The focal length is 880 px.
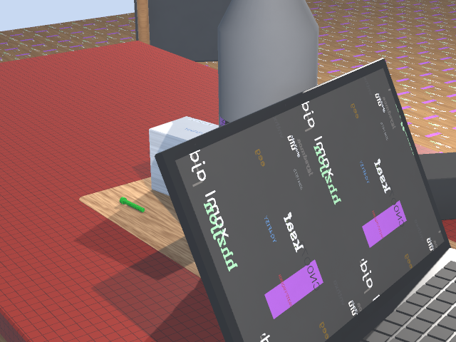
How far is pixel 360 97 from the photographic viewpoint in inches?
31.12

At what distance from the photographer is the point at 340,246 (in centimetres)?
72.4

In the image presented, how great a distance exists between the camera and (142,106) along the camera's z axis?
4.357ft

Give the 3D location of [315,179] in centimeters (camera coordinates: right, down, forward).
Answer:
(7.1, 0.7, 71.8)

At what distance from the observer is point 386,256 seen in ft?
2.524

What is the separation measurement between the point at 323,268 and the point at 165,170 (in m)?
0.174

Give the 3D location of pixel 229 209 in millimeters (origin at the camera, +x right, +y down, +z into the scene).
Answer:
(1, 28, 636)

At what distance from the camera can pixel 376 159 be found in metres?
0.789

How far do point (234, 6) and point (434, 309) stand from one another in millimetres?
308

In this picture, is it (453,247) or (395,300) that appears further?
(453,247)

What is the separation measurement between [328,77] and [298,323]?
369.6 centimetres

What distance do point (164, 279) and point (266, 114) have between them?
0.218m

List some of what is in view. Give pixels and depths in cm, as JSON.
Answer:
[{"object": "bolt", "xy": [131, 204], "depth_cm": 97.2}]

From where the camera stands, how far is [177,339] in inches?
28.64

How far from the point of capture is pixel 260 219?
2.161 feet

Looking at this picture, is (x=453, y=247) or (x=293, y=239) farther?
(x=453, y=247)

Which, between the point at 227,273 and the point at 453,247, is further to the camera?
the point at 453,247

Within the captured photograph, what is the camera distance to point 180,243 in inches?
35.18
